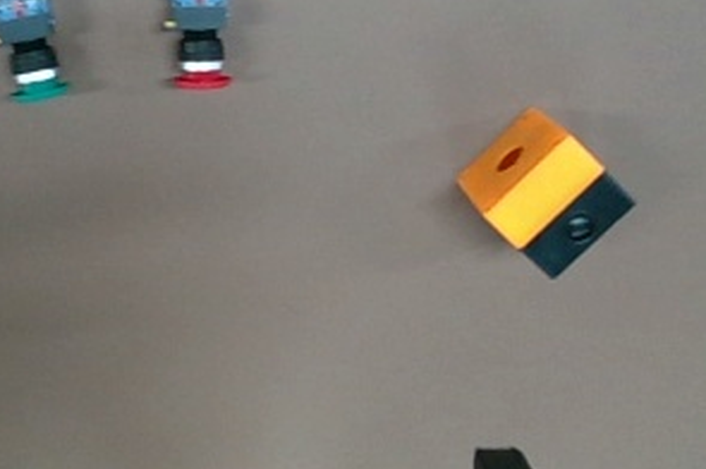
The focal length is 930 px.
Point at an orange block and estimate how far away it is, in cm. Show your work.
Pixel: (537, 168)
Opposite edges: (487, 216), (570, 137)
Apparent size = √((570 − 487)² + (216 − 137)²) = 115 px
Real size ≈ 6.9 cm
Depth = focal length × real size ÷ apparent size = 930 × 6.9 ÷ 115 = 55.8 cm
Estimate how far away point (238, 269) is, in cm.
65.3
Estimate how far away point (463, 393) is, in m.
0.688
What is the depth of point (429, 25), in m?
0.611
